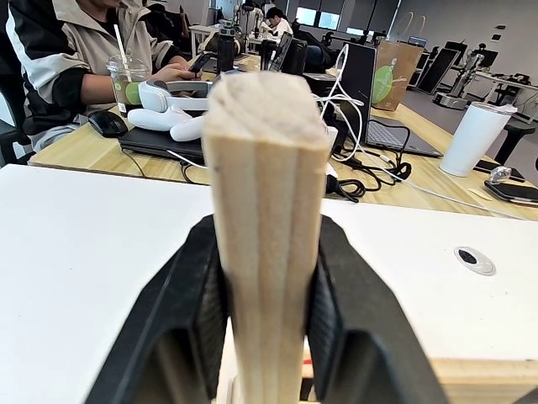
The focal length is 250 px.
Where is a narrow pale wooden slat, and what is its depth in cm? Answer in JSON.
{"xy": [266, 157], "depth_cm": 5.2}
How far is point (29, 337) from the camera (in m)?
0.218
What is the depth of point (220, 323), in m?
0.070
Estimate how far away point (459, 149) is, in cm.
65.2
